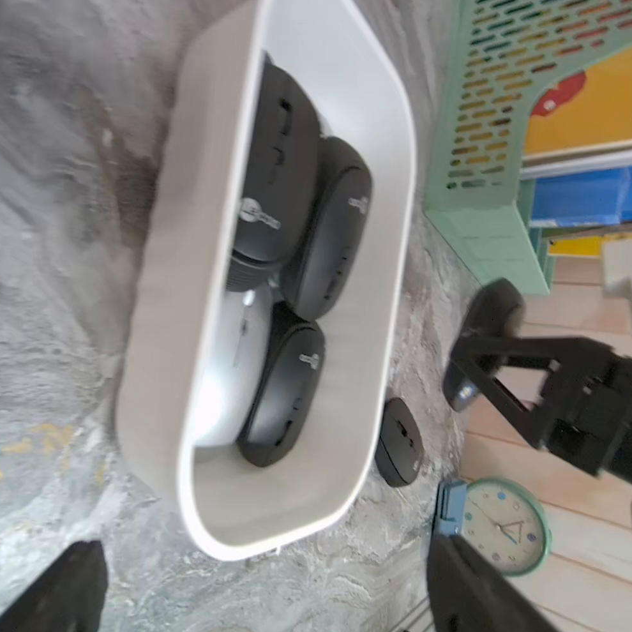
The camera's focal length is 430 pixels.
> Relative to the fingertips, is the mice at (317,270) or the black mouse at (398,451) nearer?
The mice
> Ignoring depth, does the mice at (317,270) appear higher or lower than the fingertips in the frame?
Higher
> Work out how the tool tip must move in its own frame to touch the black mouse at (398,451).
12.5 cm right, then 20.6 cm down, then 24.2 cm forward
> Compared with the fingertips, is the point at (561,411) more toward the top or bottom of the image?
Top
